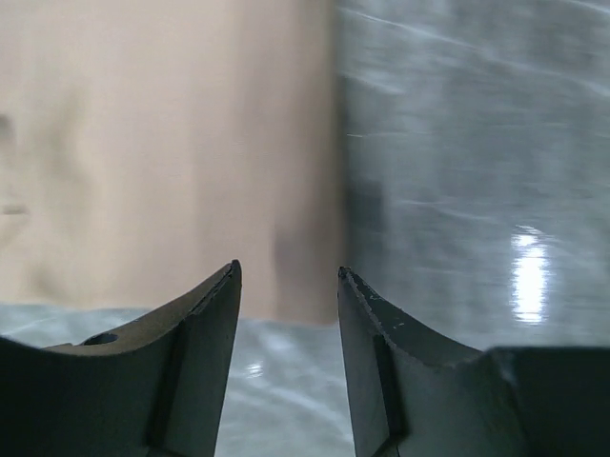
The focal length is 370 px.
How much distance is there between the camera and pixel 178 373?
7.9 centimetres

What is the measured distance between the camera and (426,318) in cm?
18.7

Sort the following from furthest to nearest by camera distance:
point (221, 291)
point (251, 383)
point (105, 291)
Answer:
1. point (105, 291)
2. point (251, 383)
3. point (221, 291)

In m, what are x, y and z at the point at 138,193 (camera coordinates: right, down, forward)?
(-0.104, -0.023, 0.234)

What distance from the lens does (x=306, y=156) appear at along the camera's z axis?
19.9 centimetres

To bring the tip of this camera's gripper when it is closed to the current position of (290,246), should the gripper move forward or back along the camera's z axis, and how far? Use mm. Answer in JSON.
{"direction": "forward", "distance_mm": 56}

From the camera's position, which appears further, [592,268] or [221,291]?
[592,268]

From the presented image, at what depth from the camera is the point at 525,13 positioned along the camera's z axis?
165mm

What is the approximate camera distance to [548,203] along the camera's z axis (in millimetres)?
167

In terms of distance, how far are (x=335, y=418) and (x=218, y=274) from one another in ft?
0.407

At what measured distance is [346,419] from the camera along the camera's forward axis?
20.3cm

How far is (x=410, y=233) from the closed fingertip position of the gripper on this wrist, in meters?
0.072

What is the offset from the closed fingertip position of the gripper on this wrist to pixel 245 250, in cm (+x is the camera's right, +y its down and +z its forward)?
(-2.7, -0.6, 6.5)

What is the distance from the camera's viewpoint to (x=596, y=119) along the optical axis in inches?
6.29

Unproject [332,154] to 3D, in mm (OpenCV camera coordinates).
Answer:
(15, -40, 195)

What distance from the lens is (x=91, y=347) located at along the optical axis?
0.217 feet

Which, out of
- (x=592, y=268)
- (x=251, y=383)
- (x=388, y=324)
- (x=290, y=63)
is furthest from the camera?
(x=251, y=383)

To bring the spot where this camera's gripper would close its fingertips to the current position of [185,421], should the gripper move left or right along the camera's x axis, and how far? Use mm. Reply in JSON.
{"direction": "left", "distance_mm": 21}

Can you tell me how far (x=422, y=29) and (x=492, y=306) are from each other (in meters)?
0.137

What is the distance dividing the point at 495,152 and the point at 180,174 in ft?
0.560

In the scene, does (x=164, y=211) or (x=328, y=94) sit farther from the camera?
(x=164, y=211)

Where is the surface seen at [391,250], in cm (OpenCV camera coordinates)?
(4.4, 1.0, 19.0)

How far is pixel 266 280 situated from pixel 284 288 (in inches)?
0.45

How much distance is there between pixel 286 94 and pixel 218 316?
0.133 meters

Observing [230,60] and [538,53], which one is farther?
[230,60]

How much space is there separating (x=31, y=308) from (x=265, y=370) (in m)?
0.186

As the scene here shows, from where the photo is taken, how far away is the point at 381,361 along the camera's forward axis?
0.230 ft
